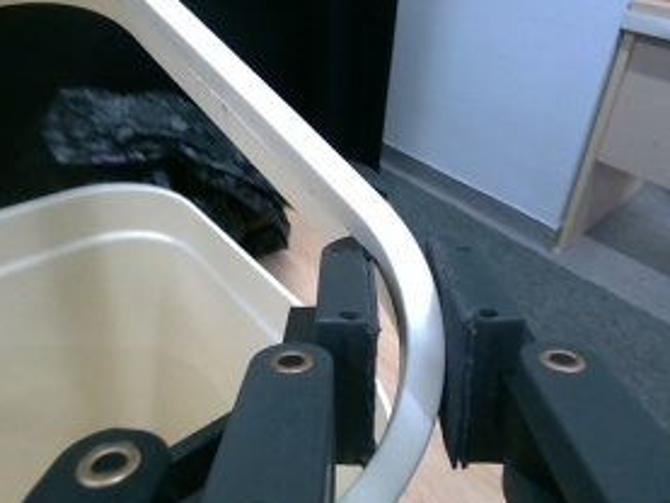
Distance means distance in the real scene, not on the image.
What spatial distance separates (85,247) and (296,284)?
0.398 metres

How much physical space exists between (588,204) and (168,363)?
1593mm

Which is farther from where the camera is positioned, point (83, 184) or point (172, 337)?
point (83, 184)

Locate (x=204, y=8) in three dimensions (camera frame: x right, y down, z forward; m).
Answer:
(-0.350, -0.656, 1.412)

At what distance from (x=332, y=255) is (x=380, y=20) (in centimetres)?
148.3

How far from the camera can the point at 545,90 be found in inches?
56.11

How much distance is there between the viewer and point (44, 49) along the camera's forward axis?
109.7 centimetres

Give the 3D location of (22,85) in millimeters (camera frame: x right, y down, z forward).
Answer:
(-639, -341, 1088)

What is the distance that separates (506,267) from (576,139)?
0.412m

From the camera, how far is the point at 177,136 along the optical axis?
45.9cm

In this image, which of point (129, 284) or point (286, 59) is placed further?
point (286, 59)

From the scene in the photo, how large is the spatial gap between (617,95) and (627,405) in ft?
4.869

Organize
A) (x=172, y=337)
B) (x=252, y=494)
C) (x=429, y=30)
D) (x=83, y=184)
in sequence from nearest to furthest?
(x=252, y=494) → (x=172, y=337) → (x=83, y=184) → (x=429, y=30)

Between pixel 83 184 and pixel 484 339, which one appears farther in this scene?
pixel 83 184

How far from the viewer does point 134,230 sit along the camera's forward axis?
8.88 inches

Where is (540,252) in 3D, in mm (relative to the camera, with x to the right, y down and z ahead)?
(639, 3, 1607)

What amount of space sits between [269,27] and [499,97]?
2.349 feet

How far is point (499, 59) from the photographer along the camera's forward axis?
1.492 m

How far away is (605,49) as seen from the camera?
1.256 meters

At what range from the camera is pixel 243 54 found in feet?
5.109

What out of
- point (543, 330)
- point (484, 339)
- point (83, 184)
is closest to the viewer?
point (484, 339)

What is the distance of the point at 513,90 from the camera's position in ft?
4.916

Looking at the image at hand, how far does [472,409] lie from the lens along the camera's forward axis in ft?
0.254
